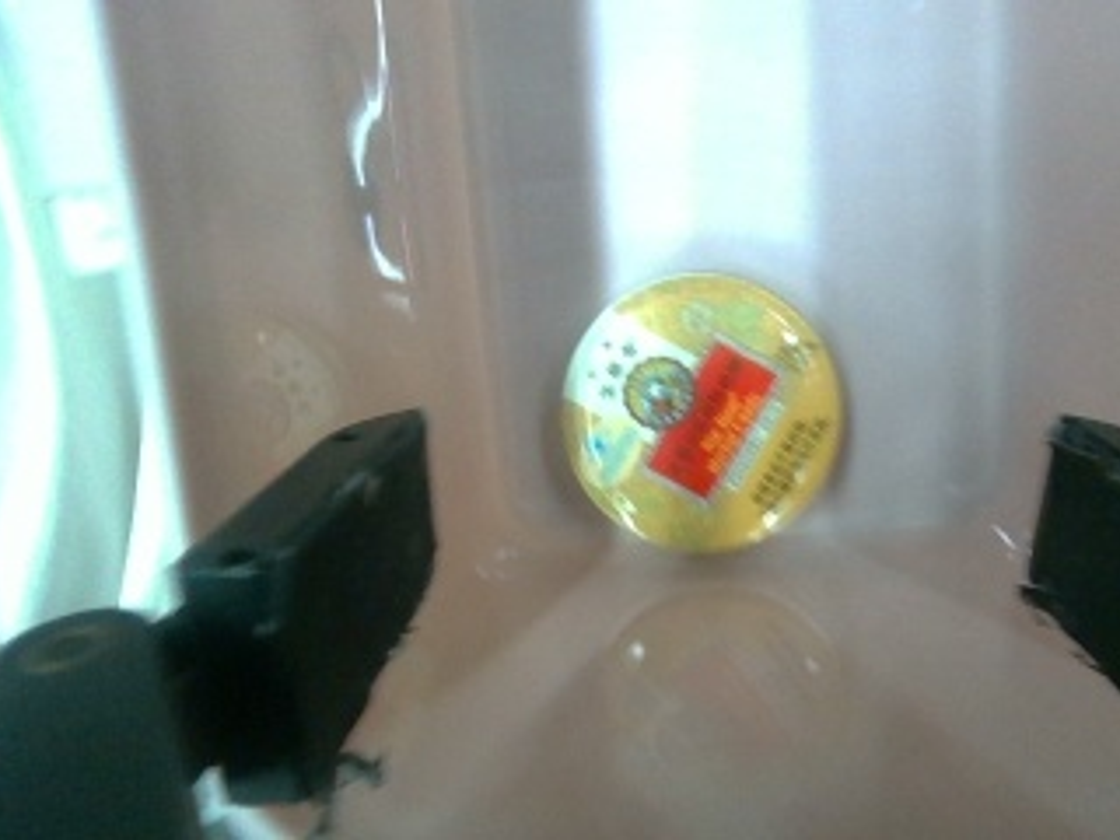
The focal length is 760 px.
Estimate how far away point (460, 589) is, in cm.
22.5
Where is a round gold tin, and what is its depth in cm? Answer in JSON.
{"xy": [705, 414], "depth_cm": 18.9}
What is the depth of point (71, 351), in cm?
21.7
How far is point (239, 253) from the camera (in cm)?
20.9
